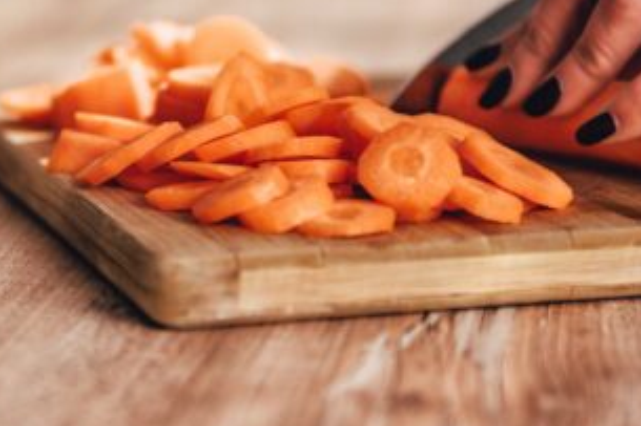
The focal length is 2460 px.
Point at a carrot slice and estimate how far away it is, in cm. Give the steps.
Location: (127, 154)
Edge pixels: (80, 181), (177, 124)
Span in pixels = sqrt((177 - 80)^2 + (181 - 124)^2) = 113 px
Physical span: about 3.5 cm
Depth = focal length * physical span / span in pixels = 2460 * 3.5 / 113 = 76.2 cm
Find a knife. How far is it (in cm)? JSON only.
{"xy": [461, 51], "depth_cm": 89.1}
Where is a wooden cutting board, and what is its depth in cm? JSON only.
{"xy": [421, 257], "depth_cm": 71.1}
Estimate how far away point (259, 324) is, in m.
0.704
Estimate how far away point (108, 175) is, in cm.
77.0
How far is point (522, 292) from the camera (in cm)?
72.1
